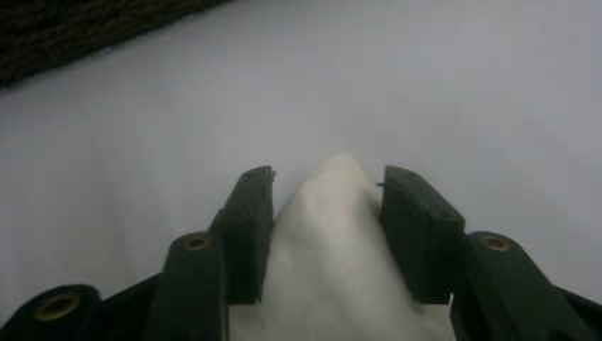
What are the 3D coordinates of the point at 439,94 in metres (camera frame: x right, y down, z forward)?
(0.064, -0.036, 0.141)

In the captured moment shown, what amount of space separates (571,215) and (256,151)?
124 millimetres

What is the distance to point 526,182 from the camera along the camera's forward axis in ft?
0.40

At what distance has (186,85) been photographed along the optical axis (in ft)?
0.49

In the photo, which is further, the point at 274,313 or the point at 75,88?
the point at 75,88

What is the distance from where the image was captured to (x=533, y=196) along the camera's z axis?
0.12 m

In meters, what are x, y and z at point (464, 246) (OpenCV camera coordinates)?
(0.036, 0.016, 0.067)

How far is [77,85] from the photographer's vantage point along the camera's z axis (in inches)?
5.97

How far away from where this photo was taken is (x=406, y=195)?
8.0 centimetres

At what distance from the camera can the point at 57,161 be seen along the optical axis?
0.436 ft

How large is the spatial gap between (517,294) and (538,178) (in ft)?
0.30

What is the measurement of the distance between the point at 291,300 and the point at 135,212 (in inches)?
2.91

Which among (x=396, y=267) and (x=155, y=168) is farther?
(x=155, y=168)

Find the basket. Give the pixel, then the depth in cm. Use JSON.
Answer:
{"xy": [85, 27], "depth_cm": 14.7}

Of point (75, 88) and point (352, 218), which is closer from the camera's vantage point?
point (352, 218)

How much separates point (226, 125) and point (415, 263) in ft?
0.32

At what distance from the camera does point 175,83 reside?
0.15 meters

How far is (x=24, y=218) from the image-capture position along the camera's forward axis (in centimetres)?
12.2
